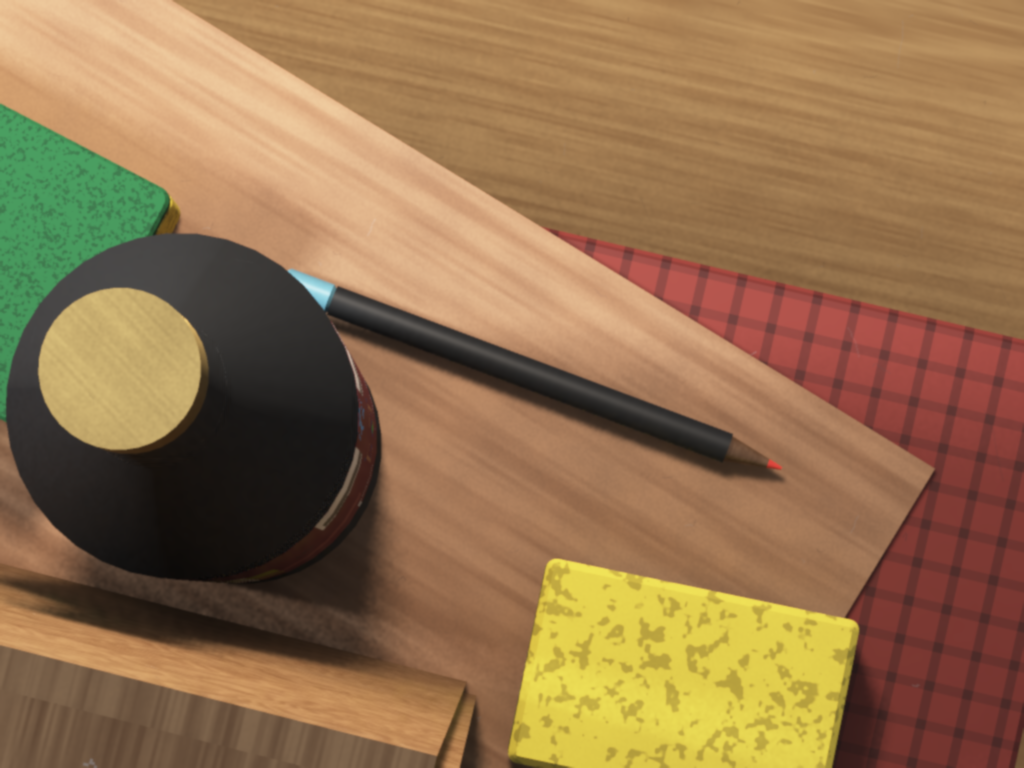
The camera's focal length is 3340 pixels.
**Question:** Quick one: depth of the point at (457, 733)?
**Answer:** 63.6 centimetres

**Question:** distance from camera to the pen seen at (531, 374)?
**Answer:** 91.1 centimetres

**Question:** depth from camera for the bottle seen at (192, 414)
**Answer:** 62.7 centimetres

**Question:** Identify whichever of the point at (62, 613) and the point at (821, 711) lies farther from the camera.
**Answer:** The point at (821, 711)

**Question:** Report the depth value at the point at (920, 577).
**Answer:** 91.8 centimetres

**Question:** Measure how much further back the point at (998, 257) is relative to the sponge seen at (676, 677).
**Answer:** 85.6 centimetres

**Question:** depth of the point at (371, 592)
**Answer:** 91.6 centimetres

